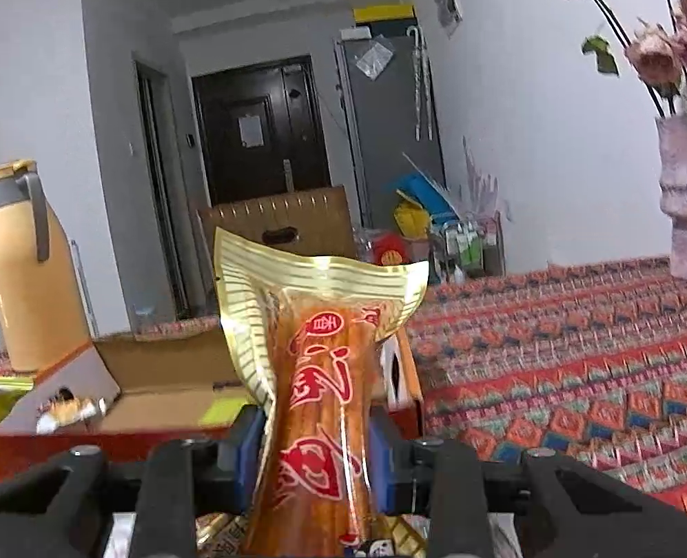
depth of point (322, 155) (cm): 484.7
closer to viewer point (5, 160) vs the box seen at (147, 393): box seen at (147, 393)
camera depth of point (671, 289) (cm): 60.3
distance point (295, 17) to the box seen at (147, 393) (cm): 475.5
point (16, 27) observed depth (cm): 242.1
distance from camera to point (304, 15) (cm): 445.8
